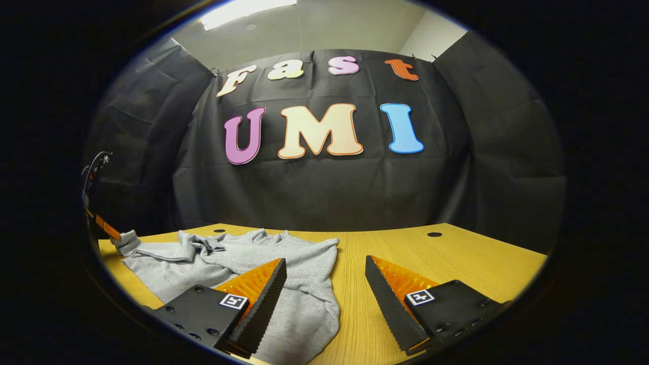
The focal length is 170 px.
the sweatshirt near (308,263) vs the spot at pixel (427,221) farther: The spot at pixel (427,221).
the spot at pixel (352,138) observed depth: 67.7 cm.
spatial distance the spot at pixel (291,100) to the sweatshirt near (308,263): 79.5 cm.
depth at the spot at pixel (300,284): 23.0 cm.
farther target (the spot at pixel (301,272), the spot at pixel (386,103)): The spot at pixel (386,103).
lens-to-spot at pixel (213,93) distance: 71.3 cm.
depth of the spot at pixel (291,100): 70.1 cm.
